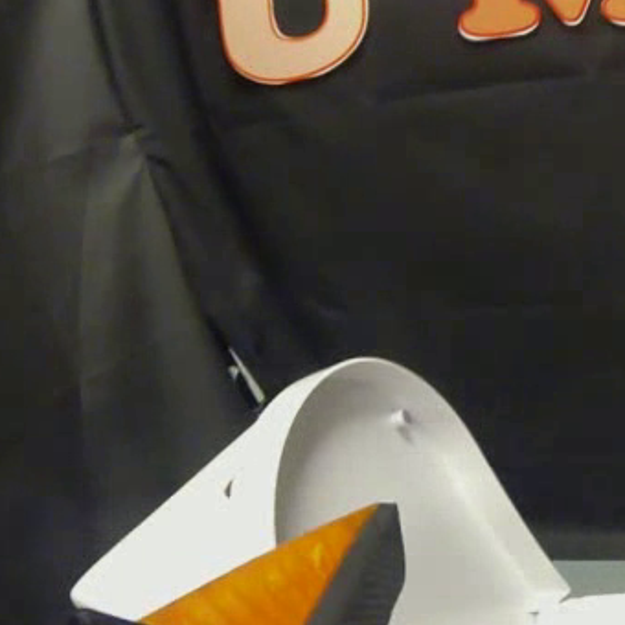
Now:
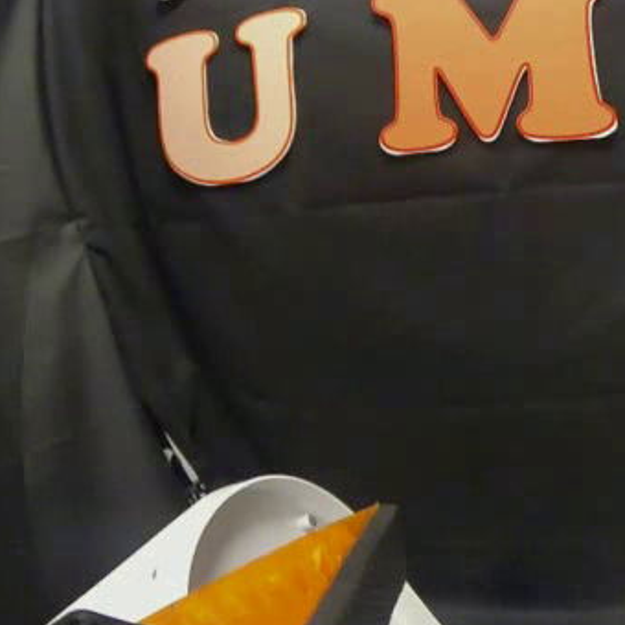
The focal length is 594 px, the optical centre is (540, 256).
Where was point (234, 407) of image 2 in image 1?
[304, 319]
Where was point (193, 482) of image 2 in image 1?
[259, 402]
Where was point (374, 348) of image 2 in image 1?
[456, 245]
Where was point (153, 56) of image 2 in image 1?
out of view
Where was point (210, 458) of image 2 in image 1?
[278, 375]
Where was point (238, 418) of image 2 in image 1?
[307, 330]
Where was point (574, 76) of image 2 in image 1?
out of view
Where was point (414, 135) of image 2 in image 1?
[495, 20]
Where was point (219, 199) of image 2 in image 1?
[287, 98]
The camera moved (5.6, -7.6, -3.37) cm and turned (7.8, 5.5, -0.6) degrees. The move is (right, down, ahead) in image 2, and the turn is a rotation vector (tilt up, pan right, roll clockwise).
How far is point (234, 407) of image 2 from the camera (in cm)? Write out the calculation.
In image 1: (304, 319)
Lens distortion: too large to triangulate
Estimated depth ~ 106.7 cm
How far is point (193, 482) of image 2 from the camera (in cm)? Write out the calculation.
In image 1: (259, 402)
Lens distortion: too large to triangulate
Estimated depth ~ 101.0 cm
